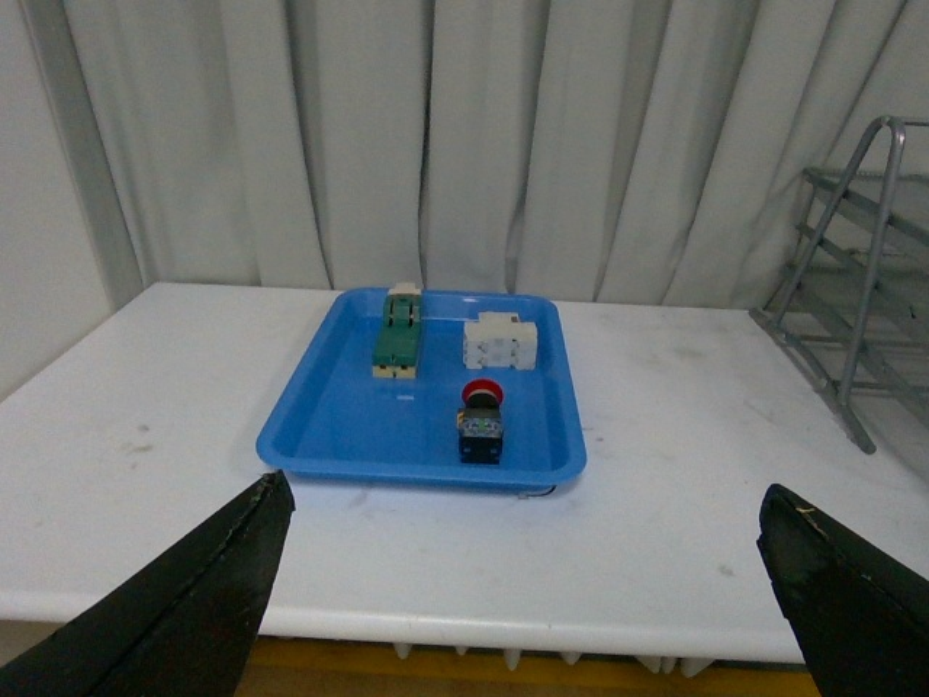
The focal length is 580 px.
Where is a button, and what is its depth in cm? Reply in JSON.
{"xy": [481, 418], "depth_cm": 48.5}
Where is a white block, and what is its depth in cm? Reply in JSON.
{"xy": [498, 343], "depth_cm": 59.5}
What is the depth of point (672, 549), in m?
0.414
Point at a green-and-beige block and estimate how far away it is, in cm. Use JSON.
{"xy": [399, 331], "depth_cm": 60.9}
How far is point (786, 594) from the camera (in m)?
0.091
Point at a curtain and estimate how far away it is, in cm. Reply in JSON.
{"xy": [436, 144], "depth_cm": 63.5}
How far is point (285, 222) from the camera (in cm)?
69.6
